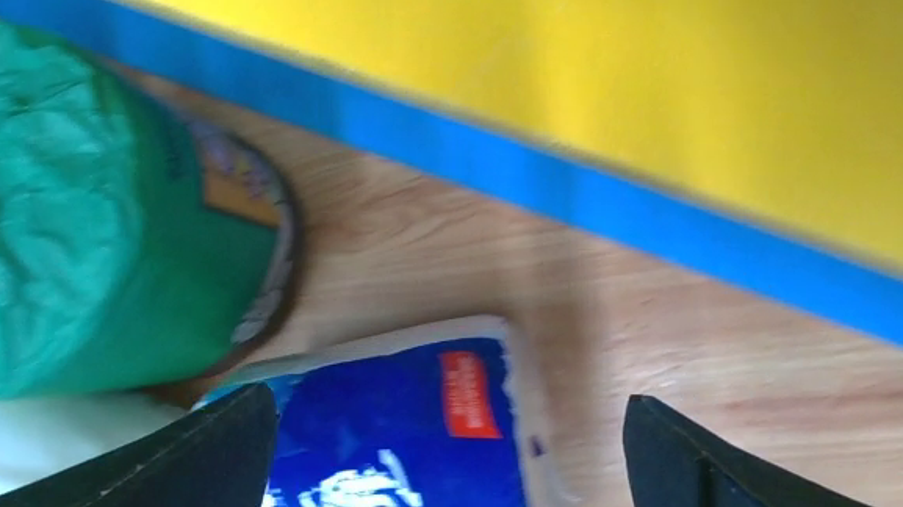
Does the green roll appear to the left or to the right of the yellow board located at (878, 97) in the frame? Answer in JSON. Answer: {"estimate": "left"}
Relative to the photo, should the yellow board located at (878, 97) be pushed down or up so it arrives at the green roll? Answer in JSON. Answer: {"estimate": "down"}
